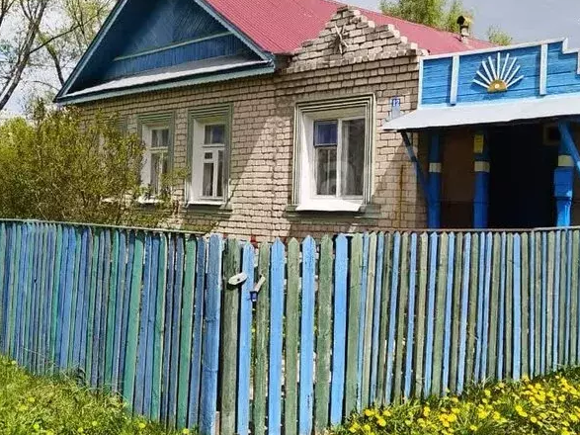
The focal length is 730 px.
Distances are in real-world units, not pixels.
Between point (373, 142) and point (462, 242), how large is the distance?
176 inches

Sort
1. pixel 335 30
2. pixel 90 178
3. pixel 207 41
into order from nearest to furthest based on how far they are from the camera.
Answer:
pixel 90 178
pixel 335 30
pixel 207 41

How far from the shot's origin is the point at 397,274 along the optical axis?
5054 millimetres

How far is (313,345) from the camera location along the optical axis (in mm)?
4603

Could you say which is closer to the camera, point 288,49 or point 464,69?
point 464,69

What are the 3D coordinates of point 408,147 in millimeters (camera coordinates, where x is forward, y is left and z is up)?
(8992, -1484, 872)

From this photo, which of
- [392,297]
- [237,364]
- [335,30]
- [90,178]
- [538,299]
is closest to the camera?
[237,364]

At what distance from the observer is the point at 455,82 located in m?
8.75

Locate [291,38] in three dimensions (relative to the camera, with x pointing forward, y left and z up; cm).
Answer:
(1178, -3, 293)

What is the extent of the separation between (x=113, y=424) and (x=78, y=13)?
25.1 m

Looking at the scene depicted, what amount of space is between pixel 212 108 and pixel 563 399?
8531 mm

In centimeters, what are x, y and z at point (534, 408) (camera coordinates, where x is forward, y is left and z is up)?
(491, -166, -130)

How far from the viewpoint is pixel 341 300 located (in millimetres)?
4723

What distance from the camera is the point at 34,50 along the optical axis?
26.9m

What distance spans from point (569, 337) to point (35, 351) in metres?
4.60

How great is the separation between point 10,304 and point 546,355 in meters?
4.73

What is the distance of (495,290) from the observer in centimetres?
571

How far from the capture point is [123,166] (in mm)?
8649

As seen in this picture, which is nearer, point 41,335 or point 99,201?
point 41,335

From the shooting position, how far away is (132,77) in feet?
47.6

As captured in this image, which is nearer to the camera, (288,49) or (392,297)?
(392,297)

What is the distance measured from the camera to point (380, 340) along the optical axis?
4.96 m

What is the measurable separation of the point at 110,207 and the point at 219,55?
465 centimetres
